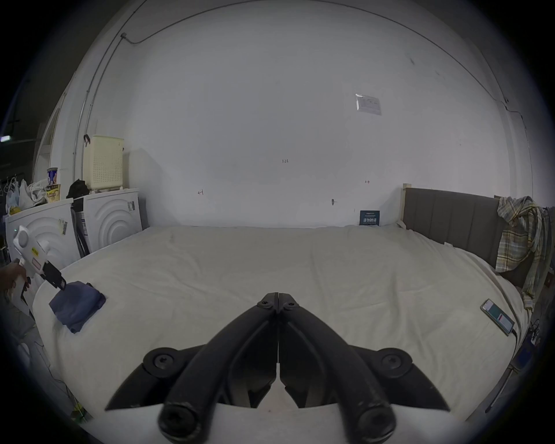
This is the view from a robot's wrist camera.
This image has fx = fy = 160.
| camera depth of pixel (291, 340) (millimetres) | 72 |
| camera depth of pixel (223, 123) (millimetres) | 1035 |
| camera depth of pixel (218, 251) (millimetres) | 677 |
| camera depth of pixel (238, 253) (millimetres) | 657 |
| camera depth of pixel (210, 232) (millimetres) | 960 |
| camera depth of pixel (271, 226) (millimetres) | 1175 |
